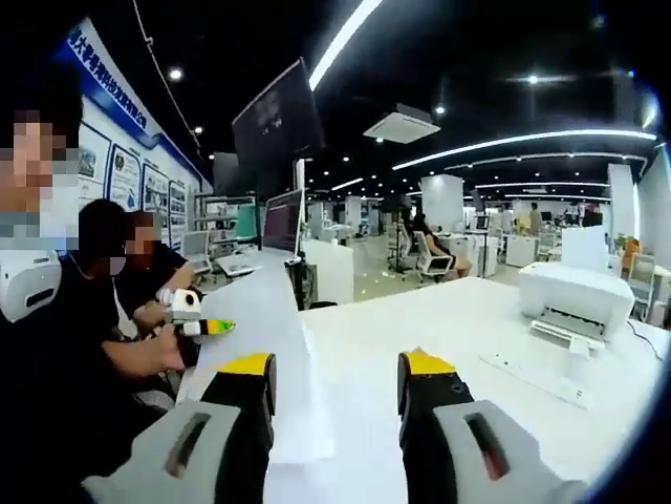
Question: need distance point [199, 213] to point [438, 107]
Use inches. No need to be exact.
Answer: 213 inches

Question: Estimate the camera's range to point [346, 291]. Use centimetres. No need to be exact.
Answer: 232 centimetres

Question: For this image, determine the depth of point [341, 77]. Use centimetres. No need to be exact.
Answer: 209 centimetres

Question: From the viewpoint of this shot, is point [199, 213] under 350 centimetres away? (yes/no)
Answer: no

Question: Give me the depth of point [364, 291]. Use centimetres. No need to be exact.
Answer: 344 centimetres

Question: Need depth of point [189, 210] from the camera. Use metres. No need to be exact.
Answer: 3.74 metres

